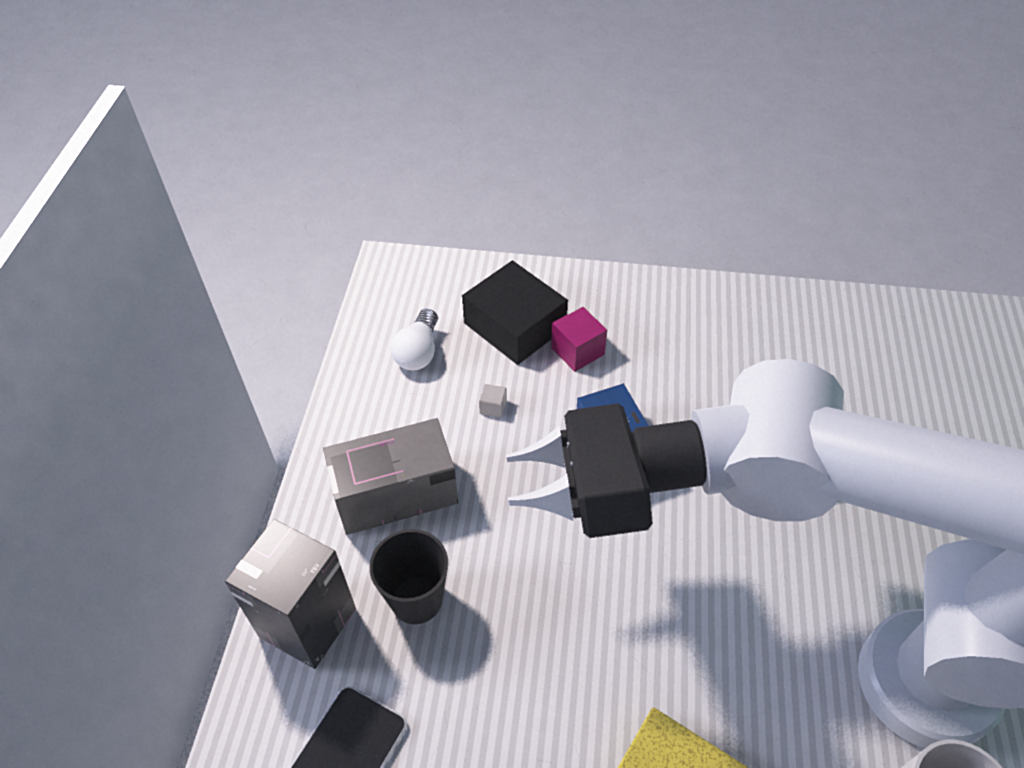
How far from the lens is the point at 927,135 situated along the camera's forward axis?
2.42m

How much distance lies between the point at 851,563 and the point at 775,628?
11.5 centimetres

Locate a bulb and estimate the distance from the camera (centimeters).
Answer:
(415, 341), 103.8 centimeters

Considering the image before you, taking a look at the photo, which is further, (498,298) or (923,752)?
(498,298)

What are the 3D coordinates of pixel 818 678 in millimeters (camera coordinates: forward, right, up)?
(841, 292, -281)

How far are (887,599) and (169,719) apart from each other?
1.08 metres

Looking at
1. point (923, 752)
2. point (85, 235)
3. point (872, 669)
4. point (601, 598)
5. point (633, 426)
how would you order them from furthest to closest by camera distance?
point (85, 235), point (633, 426), point (601, 598), point (872, 669), point (923, 752)

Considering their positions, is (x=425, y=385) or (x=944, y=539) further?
(x=425, y=385)

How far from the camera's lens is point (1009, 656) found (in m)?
0.66

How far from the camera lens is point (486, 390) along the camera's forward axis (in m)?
1.02

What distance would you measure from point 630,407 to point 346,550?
0.34 m

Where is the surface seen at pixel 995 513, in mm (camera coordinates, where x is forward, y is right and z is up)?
(608, 333, -89)

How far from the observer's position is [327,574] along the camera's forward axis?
79.1 cm

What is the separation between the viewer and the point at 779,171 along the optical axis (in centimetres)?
232.6

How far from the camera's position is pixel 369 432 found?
40.14 inches

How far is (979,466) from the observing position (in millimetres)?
620

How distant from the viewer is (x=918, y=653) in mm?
769

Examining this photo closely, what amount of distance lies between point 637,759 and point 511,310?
52.0cm
